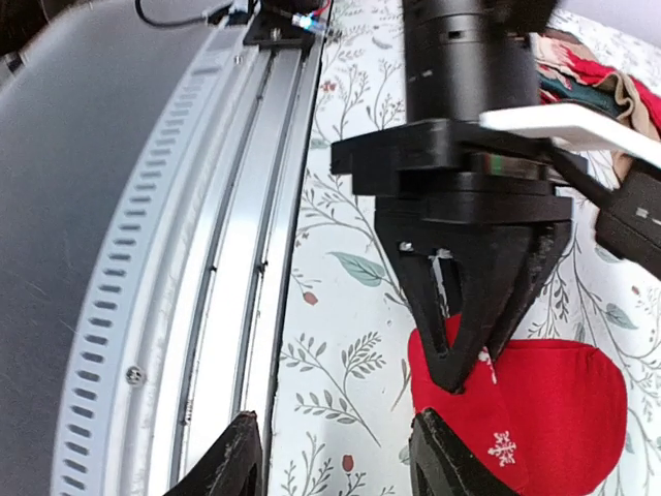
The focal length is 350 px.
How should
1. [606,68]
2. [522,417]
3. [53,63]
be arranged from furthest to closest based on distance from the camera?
[53,63] > [606,68] > [522,417]

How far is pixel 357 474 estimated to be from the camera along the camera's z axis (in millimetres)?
142

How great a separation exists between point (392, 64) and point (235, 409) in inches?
11.72

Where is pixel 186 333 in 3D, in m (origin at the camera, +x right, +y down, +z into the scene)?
(-0.079, 0.047, 0.175)

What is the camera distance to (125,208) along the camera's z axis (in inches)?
8.48

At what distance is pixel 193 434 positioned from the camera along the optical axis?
151mm

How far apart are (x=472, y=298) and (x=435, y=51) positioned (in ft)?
0.288

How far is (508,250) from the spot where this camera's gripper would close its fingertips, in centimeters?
7.4

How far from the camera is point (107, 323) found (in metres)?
0.176

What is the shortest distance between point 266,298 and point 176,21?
1.310 ft

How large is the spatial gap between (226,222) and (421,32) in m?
0.154

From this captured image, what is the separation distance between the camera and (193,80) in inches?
11.16

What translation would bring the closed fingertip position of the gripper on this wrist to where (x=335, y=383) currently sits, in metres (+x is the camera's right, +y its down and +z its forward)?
(0.000, 0.015, 0.071)

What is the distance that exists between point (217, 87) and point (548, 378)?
322 mm

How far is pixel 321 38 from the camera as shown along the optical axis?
0.312 m

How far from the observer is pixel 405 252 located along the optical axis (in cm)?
14.3

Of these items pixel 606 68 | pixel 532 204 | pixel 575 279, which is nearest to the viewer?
pixel 532 204

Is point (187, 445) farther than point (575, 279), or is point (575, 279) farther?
point (575, 279)

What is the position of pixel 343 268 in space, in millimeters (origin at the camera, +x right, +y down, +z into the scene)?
(6, 12, 194)

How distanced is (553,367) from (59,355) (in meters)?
0.283

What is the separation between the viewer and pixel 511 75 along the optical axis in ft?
0.330

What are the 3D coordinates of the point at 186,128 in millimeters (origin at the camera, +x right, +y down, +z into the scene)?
(-115, -92, 250)

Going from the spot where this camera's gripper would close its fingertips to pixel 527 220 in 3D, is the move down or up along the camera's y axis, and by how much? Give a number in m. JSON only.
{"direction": "up", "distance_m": 0.060}

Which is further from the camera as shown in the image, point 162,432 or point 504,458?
point 162,432

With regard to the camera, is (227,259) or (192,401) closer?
(192,401)

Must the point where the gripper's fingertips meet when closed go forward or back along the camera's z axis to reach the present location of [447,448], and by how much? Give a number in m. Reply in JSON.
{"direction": "back", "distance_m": 0.025}

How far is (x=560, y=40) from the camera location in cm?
32.1
